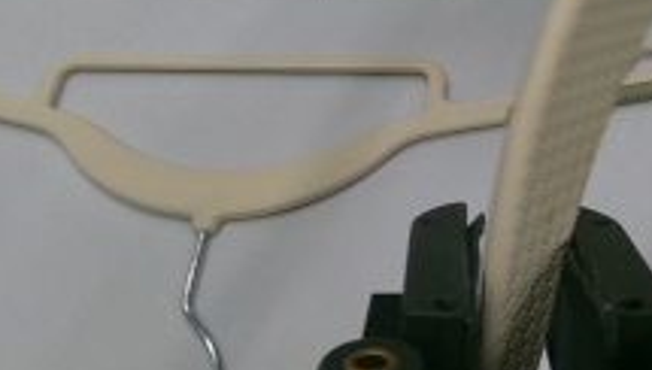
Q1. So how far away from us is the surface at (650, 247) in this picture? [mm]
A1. 196 mm.

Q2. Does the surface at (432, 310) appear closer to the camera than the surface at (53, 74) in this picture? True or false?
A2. True.

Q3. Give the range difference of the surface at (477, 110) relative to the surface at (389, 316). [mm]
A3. 148 mm.

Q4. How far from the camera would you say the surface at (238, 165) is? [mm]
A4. 244 mm.

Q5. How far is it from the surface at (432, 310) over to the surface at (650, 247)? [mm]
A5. 153 mm.

